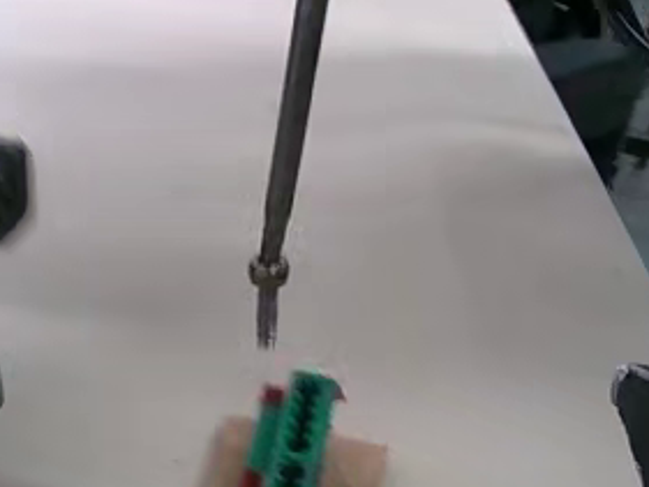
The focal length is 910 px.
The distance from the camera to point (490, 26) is 419mm.
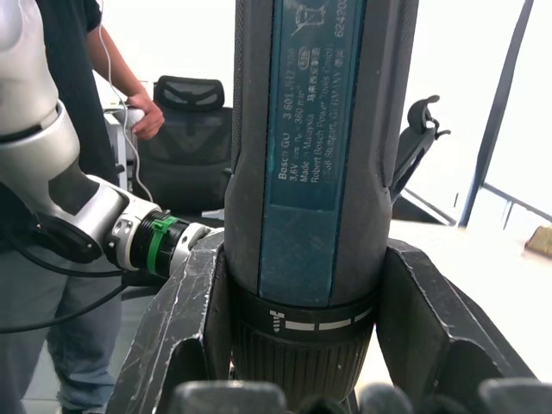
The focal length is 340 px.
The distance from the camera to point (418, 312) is 64mm.
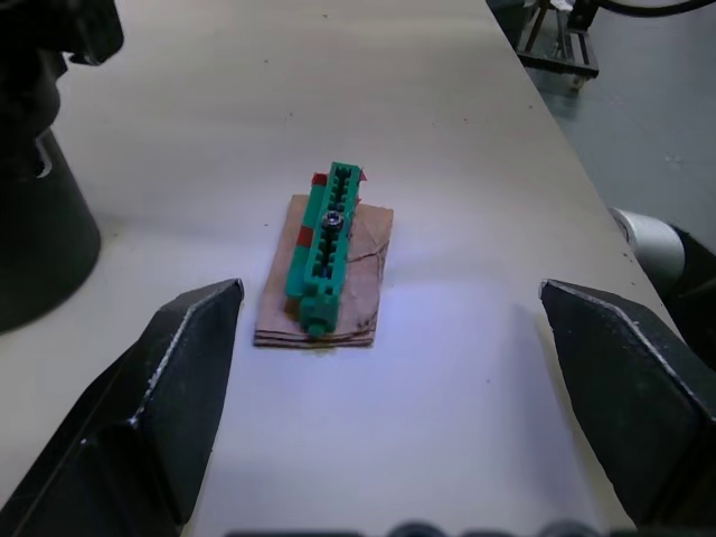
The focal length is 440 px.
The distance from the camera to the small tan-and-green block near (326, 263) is 101mm.
